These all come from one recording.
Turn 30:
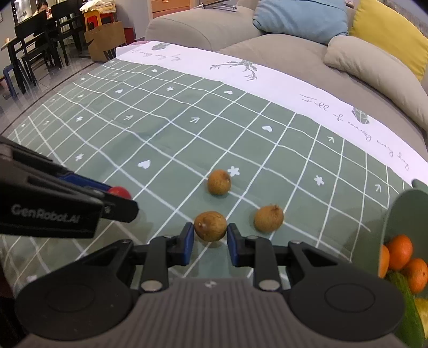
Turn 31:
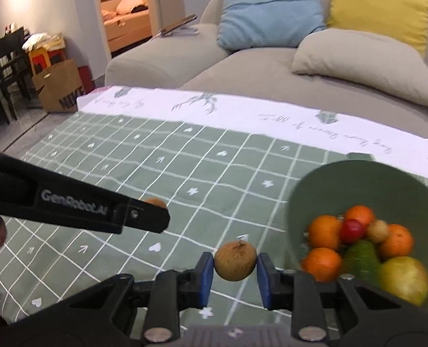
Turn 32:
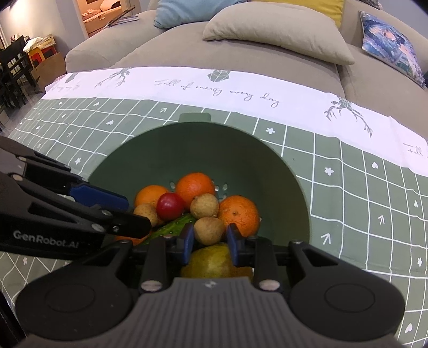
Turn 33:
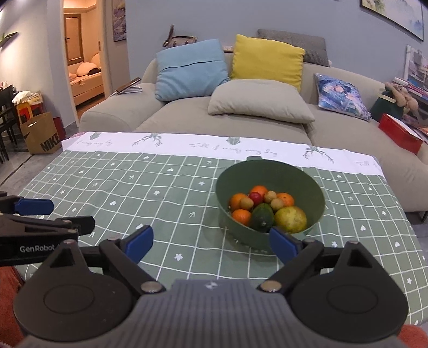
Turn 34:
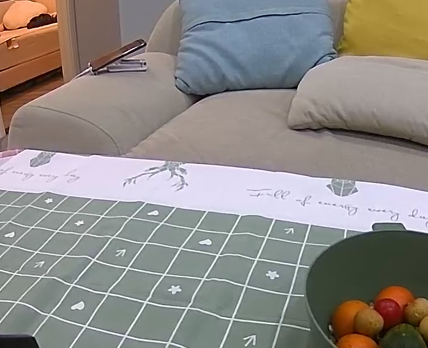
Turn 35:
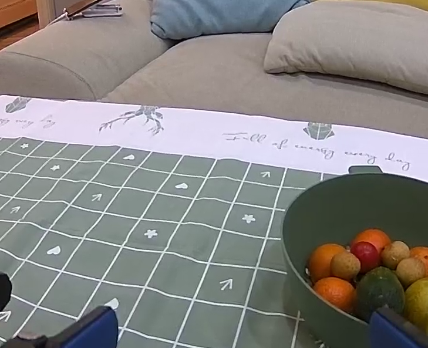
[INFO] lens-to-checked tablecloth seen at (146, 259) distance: 43.0 cm.
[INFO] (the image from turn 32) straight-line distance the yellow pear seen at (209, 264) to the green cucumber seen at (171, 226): 5.2 cm.
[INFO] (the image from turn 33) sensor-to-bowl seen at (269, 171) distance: 41.8 cm.
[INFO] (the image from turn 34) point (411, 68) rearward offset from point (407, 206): 35.2 cm.
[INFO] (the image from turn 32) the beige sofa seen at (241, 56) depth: 43.9 cm.
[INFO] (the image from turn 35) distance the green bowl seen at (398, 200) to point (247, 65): 56.3 cm.
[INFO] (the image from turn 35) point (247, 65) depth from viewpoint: 89.4 cm.
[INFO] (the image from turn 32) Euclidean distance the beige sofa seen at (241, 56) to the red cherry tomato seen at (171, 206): 44.3 cm.
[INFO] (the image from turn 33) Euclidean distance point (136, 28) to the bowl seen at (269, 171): 161.5 cm.
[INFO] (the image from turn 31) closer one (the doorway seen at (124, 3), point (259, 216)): Point (259, 216).
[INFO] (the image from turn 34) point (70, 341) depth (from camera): 39.4 cm.
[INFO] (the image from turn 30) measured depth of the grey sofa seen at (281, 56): 46.4 cm.
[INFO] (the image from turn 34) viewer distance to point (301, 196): 63.7 cm.
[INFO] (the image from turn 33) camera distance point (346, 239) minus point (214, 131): -40.1 cm.
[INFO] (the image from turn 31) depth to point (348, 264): 20.1 cm.
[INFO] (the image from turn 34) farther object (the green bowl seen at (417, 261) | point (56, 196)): Point (56, 196).
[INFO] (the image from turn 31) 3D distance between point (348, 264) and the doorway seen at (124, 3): 516.7 cm.
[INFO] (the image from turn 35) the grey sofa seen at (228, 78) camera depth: 84.6 cm.
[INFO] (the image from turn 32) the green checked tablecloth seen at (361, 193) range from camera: 22.0 cm.
